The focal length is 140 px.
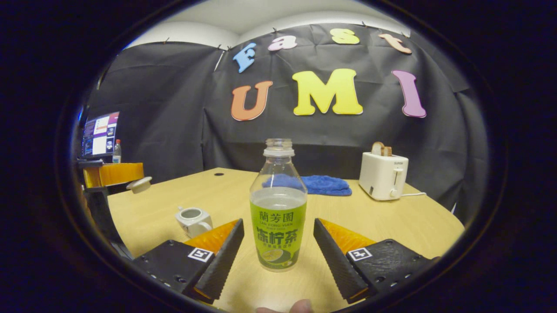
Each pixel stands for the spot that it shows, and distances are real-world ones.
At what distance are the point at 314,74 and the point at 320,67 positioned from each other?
7.2 cm

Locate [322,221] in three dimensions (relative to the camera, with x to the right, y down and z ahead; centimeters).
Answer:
(4.5, 7.6, 13.2)

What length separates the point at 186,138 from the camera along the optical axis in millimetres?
910

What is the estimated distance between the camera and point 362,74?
0.51 m

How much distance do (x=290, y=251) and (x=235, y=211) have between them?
0.24m

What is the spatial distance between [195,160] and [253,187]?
1.07 metres

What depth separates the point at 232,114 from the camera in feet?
2.92

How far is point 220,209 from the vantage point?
1.128 feet

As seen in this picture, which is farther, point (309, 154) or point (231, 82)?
point (231, 82)

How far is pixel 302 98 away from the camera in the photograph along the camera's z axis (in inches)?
26.61

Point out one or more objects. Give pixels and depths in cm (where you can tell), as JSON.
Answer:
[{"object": "folded blue cloth", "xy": [326, 184], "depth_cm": 51.4}, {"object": "white teapot lid", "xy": [139, 184]}, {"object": "uncapped water bottle", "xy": [278, 208]}, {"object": "white toaster", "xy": [383, 176], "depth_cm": 34.8}, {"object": "wooden table", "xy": [391, 221]}]

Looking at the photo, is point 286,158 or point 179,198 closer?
point 286,158

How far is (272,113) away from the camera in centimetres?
76.0

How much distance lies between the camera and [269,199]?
0.401 ft

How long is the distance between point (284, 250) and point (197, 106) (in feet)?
4.11

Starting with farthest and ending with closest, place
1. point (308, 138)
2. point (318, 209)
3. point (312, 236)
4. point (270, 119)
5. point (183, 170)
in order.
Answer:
point (183, 170) → point (270, 119) → point (308, 138) → point (318, 209) → point (312, 236)

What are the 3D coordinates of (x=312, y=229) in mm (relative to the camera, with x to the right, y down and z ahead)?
(71, 171, 263)

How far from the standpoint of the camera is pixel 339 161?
2.037ft
